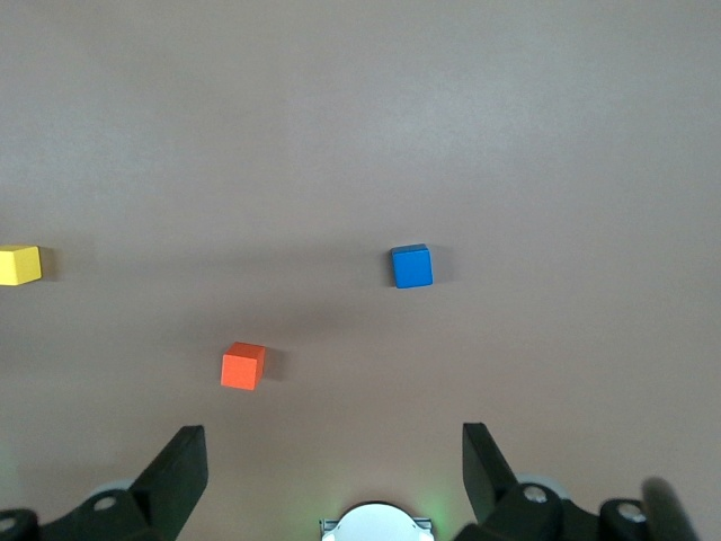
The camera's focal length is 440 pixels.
Suppose the frame gets spun around a half turn. Would the blue block near column 411, row 259 then be to the right or left of the yellow block near column 18, row 259? Format: JSON
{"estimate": "left"}
Does dragging the yellow block near column 18, row 259 leftward take it away from the middle of the image? Format: JSON
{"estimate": "yes"}
Of the red block near column 243, row 360 and the blue block near column 411, row 259, how many sit further left in the photo than the blue block near column 411, row 259: none or one? Format: JSON
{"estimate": "one"}
